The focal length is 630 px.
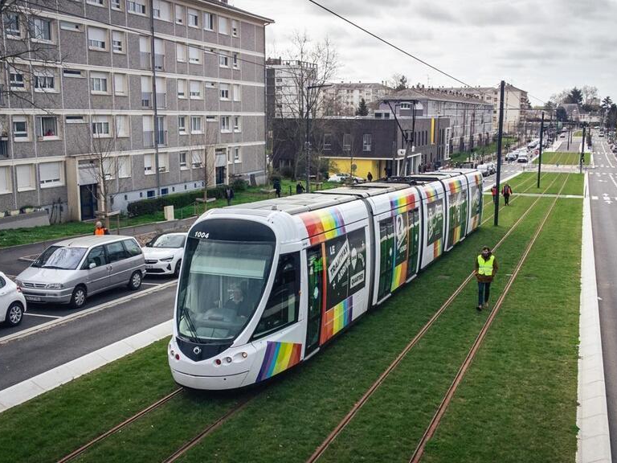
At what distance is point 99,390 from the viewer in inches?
430

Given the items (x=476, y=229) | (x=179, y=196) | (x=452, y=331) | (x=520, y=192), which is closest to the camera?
(x=452, y=331)

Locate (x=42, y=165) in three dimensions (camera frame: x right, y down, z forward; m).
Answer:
(-14.41, -3.60, 34.51)

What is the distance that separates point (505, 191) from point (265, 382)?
110 ft

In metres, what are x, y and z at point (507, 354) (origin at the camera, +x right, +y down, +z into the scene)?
(4.03, 2.49, 12.64)

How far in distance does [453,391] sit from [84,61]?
3227 cm

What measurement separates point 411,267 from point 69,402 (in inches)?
419

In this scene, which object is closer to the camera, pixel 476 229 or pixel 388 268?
pixel 388 268

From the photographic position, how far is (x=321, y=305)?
11.9 m

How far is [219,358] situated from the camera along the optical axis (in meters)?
9.91

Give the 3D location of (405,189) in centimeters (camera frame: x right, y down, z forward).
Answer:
(286, -124, 1845)

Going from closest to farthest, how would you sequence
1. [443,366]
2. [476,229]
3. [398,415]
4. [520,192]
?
[398,415] → [443,366] → [476,229] → [520,192]

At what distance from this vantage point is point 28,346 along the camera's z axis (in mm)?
13849

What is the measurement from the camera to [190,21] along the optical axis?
147 ft

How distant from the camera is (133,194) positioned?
40835 millimetres

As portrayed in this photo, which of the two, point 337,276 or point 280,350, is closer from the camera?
point 280,350

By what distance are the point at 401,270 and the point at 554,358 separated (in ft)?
18.2

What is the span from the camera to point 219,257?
10.6 metres

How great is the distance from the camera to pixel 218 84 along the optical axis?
48.4 metres

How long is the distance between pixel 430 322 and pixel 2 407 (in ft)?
29.8

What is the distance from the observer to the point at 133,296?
18.8 metres

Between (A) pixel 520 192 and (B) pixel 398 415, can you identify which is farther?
(A) pixel 520 192

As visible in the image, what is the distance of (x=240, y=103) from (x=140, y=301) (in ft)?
117
